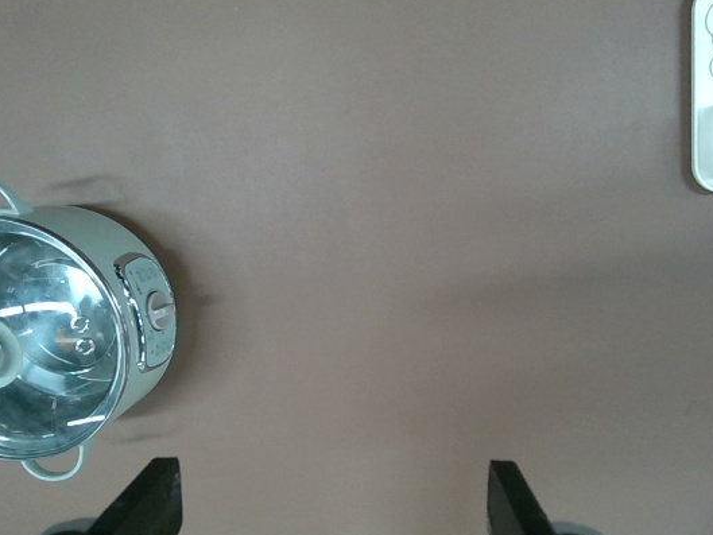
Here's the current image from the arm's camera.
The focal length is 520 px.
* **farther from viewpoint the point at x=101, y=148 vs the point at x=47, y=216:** the point at x=101, y=148
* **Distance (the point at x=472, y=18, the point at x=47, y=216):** 478mm
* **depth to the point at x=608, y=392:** 613mm
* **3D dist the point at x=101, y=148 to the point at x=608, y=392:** 658mm
